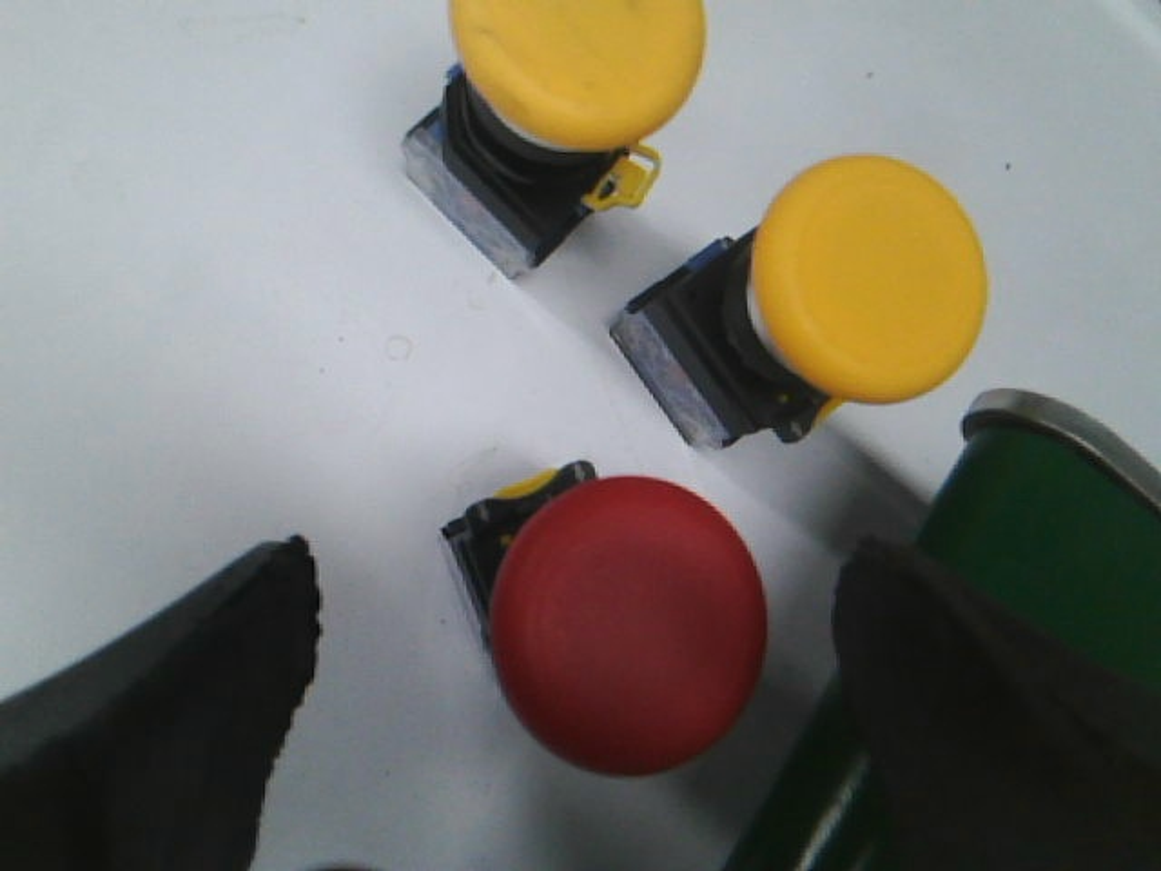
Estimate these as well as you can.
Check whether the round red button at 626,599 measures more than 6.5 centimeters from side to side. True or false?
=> False.
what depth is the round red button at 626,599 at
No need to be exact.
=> 12 centimeters.
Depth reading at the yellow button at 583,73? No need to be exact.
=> 13 centimeters.
